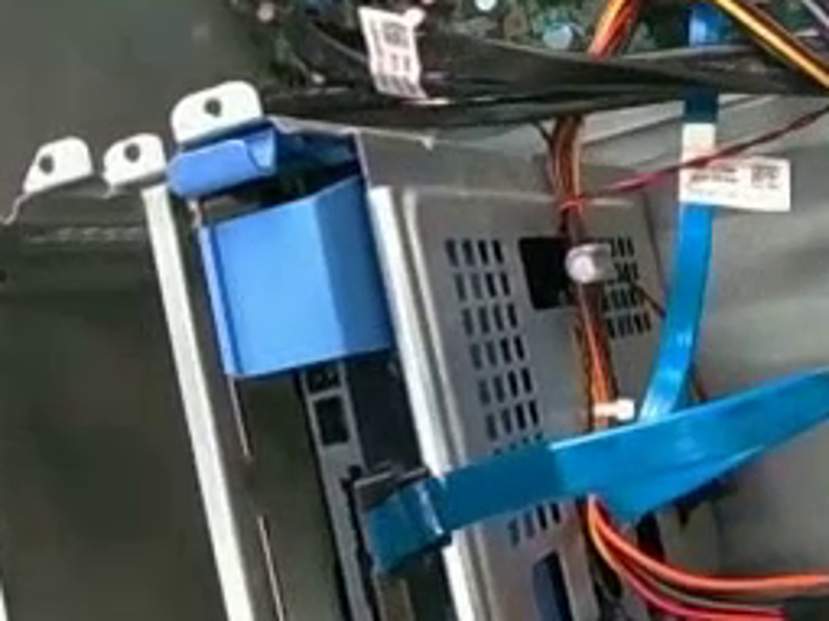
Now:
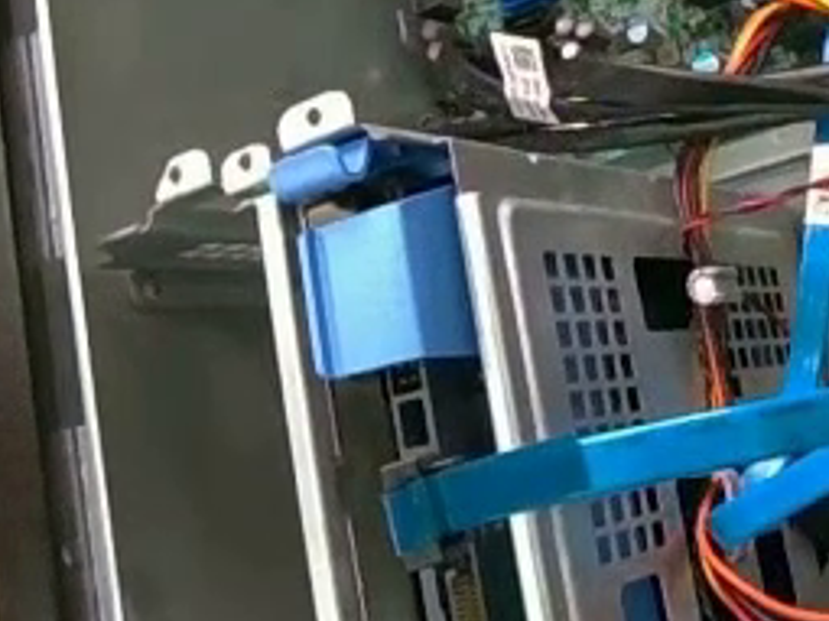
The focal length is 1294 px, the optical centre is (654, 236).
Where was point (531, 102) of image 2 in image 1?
[399, 78]
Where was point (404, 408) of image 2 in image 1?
[321, 405]
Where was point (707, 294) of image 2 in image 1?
[585, 272]
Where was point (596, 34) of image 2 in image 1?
[441, 0]
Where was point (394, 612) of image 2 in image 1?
[313, 611]
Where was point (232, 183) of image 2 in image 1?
[116, 174]
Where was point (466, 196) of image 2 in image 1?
[378, 190]
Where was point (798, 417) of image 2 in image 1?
[748, 415]
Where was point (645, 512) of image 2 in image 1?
hidden
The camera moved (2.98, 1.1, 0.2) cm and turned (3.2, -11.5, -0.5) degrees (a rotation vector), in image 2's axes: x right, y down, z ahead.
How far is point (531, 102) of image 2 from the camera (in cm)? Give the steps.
Match in image 1: (399, 78)
Lens distortion: small
With the camera's turn undone = (399, 78) rotated by (-3.2, 11.5, 0.5) degrees = (664, 152)
Parallax in x = 664 - 531 = 133 px
Pixels from centre = 664 - 654 = 10 px
Depth = (focal length * move right - pixels from centre * move ahead) / parallax = (1294 * 2.98 - 10 * 0.2) / 133 = (3856.12 - 2) / 133 = 3854.12 / 133 = 29.0 cm
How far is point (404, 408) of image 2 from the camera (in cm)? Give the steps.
Match in image 1: (321, 405)
Lens distortion: small
With the camera's turn undone = (321, 405) rotated by (-3.2, 11.5, 0.5) degrees = (584, 471)
Parallax in x = 584 - 404 = 180 px
Pixels from centre = 584 - 654 = -70 px
Depth = (focal length * move right - pixels from centre * move ahead) / parallax = (1294 * 2.98 - (-70) * 0.2) / 180 = (3856.12 - (-14)) / 180 = 3870.12 / 180 = 21.5 cm
